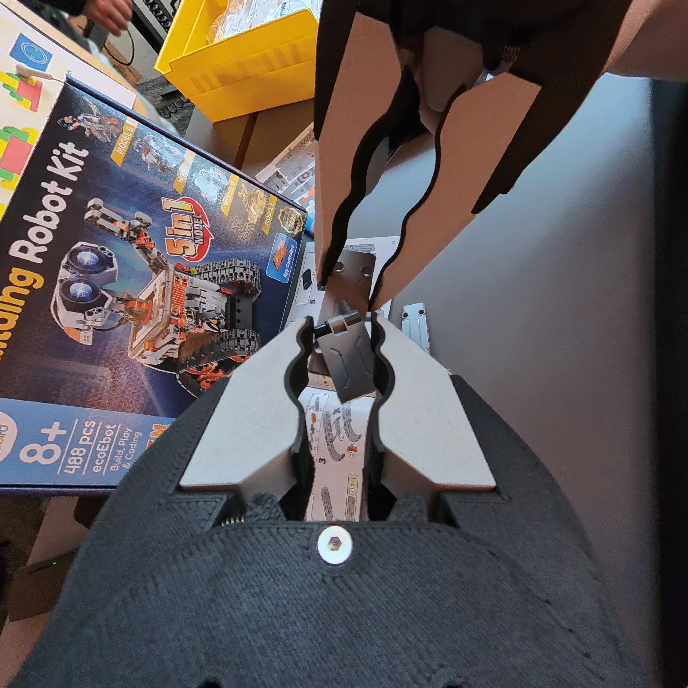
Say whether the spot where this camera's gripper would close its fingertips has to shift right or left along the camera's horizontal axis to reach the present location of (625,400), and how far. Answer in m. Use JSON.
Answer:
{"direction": "right", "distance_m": 0.217}

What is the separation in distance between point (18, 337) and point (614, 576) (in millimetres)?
455

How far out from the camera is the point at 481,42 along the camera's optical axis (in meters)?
0.099

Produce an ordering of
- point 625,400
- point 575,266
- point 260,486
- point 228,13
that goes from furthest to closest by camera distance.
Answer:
point 228,13 > point 575,266 > point 625,400 > point 260,486

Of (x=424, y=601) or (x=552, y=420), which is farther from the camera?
(x=552, y=420)

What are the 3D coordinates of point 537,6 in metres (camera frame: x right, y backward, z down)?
(0.057, -0.085, -0.100)

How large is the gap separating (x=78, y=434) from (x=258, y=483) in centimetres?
24.8

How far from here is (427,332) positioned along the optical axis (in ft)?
0.922

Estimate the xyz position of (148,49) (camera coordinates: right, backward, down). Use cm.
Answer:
(-151.9, -224.7, -229.4)

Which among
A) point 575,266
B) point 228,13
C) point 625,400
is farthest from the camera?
point 228,13

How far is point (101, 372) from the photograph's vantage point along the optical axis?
9.19 inches

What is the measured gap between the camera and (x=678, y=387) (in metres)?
0.200

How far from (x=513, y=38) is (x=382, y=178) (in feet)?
0.933

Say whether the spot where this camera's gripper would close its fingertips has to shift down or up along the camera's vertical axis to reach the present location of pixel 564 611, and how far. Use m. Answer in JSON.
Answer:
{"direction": "down", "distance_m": 0.057}

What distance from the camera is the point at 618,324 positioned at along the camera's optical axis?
0.235 m

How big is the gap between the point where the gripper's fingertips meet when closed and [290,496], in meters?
0.219

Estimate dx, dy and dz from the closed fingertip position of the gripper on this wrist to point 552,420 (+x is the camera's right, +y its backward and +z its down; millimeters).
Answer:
(171, -83, 77)

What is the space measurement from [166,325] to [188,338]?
0.021 meters

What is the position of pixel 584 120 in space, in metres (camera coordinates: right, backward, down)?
(0.239, -0.287, -0.222)

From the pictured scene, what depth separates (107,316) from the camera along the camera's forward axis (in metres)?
0.237

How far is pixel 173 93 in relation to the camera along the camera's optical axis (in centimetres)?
207.7

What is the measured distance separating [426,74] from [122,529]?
18.3 cm

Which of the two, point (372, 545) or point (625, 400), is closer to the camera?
point (372, 545)

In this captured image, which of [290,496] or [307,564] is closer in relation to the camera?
[307,564]

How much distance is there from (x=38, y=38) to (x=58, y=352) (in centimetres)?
33.7

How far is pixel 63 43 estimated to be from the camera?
1.008ft

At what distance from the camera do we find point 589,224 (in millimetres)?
262
